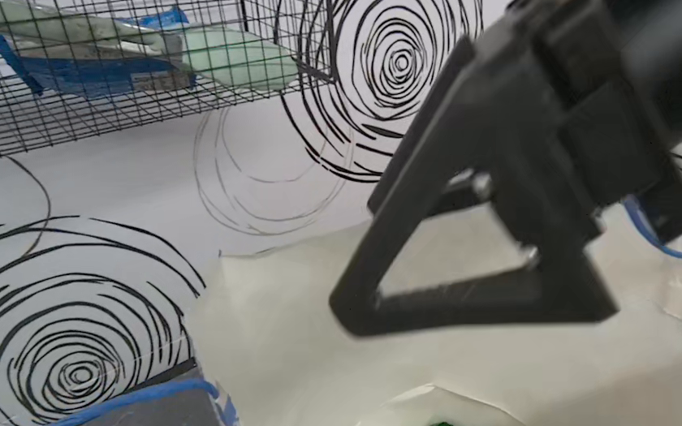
Query: What's the difference between how far point (274, 333) is and how far point (510, 214) is from the camera?
Result: 22.0 centimetres.
Query: What's the difference between how far point (301, 385) is and how far point (558, 169) is from the camera?
Result: 26.3 centimetres.
Query: What's the difference between how far point (338, 45) is and how far point (474, 133) is from the camera?
Result: 53.2 centimetres.
Query: What is the direct line distance between point (474, 133) and point (301, 385)?
Result: 30.0 centimetres.
Query: Roughly how far is point (338, 45) from point (558, 169) in the actual scene?
Result: 56.5 centimetres.
Query: What is the true 3D distance from point (510, 214) to point (274, 333)?
Result: 24.9 centimetres.
Query: Work out how far point (580, 236) is from the camera's viewpoint.
Result: 14.2 centimetres.
